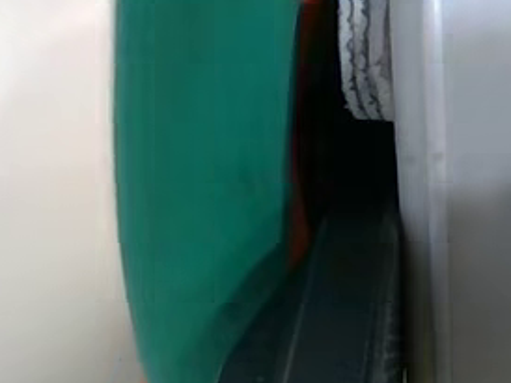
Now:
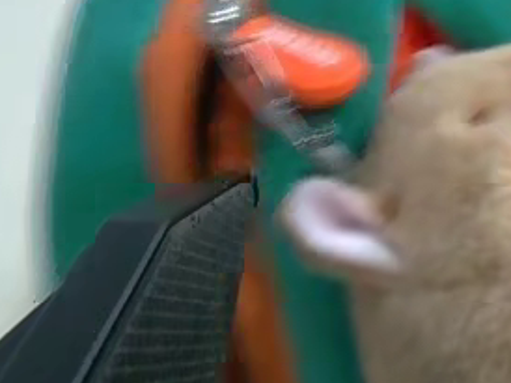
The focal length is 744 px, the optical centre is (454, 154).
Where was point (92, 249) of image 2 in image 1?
on the gripper
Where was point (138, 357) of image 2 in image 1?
on the gripper
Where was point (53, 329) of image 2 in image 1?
on the gripper
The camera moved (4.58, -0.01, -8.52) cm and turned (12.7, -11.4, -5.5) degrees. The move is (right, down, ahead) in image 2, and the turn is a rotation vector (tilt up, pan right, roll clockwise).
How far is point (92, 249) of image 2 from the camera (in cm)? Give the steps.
Match in image 1: it moves with the camera, so can't triangulate
Depth ~ 7.2 cm
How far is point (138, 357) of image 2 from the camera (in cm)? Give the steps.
Match in image 1: it moves with the camera, so can't triangulate
Depth ~ 6.6 cm
